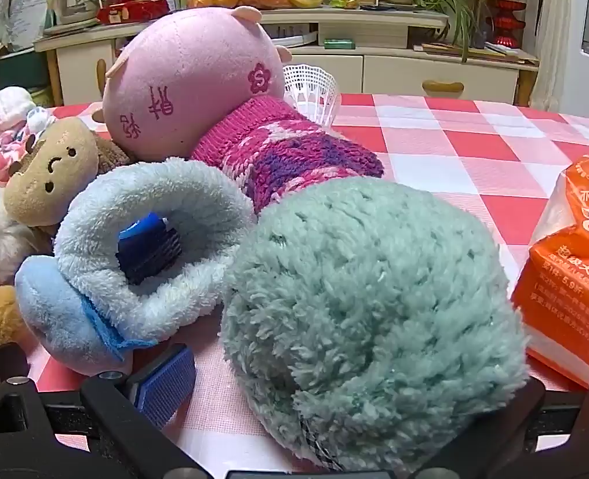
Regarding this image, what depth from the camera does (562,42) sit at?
1.37m

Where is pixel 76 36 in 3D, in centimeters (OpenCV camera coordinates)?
(-78.9, -73.2, 130.9)

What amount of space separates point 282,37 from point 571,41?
114.1cm

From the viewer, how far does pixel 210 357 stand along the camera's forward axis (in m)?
0.18

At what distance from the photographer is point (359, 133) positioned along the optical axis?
36.6cm

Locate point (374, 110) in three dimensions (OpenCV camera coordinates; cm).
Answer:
(7.8, -12.8, 41.4)

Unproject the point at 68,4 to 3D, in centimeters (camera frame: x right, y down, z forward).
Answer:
(-88.7, -91.9, 136.0)

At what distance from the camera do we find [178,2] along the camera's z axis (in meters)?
1.42

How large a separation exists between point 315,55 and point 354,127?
1.05 metres

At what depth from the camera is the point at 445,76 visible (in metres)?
1.32

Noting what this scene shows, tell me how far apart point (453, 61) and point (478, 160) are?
1149mm

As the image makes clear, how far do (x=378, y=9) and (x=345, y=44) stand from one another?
7.28 inches

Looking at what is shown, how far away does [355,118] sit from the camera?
394mm

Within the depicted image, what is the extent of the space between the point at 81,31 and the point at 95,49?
0.11m

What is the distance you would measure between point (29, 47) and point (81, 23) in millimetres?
344

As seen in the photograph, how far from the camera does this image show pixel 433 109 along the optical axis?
422 mm

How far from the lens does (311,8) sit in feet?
4.32

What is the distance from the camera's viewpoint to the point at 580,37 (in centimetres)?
133.7
